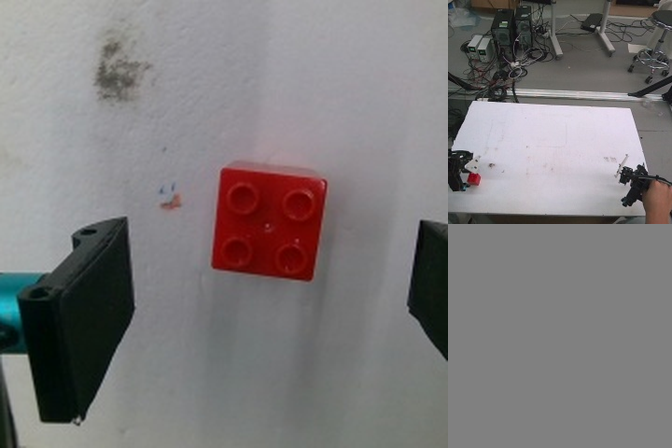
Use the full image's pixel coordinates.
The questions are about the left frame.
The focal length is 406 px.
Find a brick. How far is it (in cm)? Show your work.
Location: (265, 223)
Edges: (216, 213), (320, 228)
Size in pixels = √((320 − 216)² + (228 − 213)²) = 105 px
Actual size ≈ 3.1 cm
Distance = focal length × actual size ÷ size in pixels = 406 × 3.1 ÷ 105 = 12.0 cm
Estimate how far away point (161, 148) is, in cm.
15.6
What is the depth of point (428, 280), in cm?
9.4
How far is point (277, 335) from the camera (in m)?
0.16
